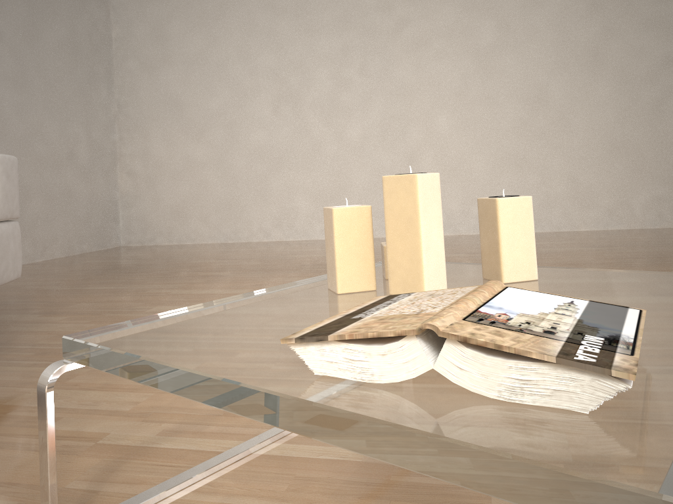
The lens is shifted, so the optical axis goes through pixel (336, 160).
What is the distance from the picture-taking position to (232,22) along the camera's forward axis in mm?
4914

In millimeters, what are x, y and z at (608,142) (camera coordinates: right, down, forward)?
(1950, -124, 4119)

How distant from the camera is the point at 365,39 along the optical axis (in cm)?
461

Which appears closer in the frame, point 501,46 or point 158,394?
point 158,394

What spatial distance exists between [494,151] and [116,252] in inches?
121

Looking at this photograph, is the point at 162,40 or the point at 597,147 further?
the point at 162,40

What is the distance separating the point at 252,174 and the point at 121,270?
1.63 metres

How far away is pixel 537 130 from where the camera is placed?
13.9ft

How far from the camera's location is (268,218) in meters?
4.78

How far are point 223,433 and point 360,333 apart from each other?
2.15 ft

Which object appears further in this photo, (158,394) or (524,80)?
(524,80)

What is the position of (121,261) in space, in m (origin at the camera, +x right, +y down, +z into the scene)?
(-1.45, 0.69, 3.88)

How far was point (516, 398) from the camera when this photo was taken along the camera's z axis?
43cm

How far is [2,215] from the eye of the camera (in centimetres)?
170

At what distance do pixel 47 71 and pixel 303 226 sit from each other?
232 cm

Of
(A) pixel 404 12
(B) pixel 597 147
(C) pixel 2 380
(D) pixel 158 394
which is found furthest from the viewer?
(A) pixel 404 12

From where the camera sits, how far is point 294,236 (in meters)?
4.71

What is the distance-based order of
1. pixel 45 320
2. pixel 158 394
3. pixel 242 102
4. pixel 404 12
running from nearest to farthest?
1. pixel 158 394
2. pixel 45 320
3. pixel 404 12
4. pixel 242 102

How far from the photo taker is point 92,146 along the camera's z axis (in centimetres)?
486

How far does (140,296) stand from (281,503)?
1845mm

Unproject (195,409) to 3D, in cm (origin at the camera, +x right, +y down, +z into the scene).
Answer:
(-28, 49, 113)

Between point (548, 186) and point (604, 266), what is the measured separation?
173 cm

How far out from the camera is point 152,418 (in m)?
1.10
